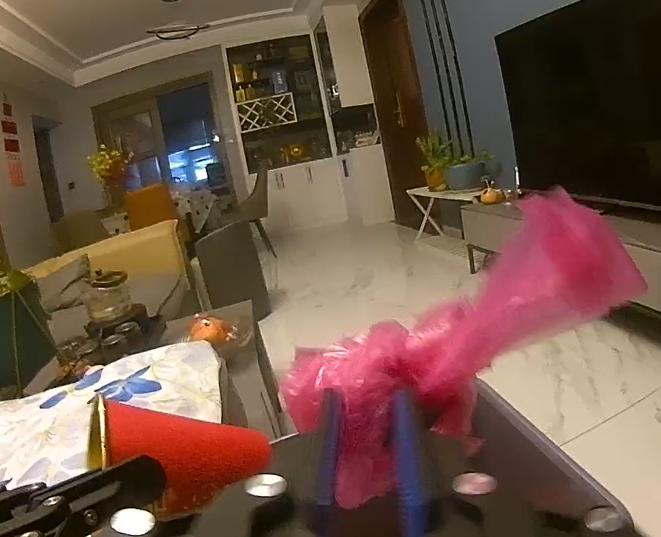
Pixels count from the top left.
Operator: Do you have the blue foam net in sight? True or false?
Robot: False.
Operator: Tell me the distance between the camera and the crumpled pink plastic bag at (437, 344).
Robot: Roughly 13 cm.
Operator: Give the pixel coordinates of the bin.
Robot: (542, 464)
